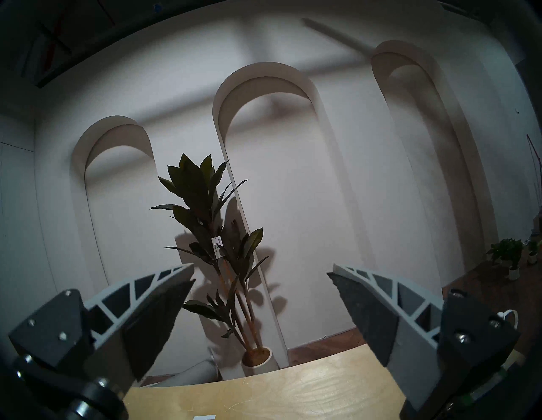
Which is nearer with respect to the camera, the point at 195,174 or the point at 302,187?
the point at 195,174

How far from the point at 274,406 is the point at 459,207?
2198 mm

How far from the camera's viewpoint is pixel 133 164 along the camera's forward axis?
1597 mm

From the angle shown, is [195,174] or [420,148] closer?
[195,174]

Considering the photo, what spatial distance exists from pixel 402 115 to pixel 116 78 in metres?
2.47

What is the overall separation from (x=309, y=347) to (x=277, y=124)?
1.78 meters

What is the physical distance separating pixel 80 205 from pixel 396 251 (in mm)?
2497

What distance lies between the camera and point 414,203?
1.41 meters

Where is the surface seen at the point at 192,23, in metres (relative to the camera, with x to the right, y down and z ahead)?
(-0.640, -1.590, 1.496)

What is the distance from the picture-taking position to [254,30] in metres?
1.49

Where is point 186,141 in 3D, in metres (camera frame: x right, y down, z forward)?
(-0.573, -0.483, 1.431)

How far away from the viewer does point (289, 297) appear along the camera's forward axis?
5.204 ft

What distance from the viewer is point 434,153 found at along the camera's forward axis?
1.63m

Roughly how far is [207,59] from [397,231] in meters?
1.93

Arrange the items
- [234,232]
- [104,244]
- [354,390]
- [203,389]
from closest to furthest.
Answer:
1. [354,390]
2. [203,389]
3. [234,232]
4. [104,244]

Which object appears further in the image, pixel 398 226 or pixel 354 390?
pixel 398 226

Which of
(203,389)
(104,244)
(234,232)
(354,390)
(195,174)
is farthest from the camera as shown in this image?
(104,244)

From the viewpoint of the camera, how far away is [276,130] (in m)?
1.64

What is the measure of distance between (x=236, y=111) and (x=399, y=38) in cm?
163.5

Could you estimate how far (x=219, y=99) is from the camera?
154.1 cm

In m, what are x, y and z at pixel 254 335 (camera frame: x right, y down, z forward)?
(-0.082, 0.837, 1.291)

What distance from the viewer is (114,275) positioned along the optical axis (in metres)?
1.55

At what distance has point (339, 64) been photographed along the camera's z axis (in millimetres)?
1469
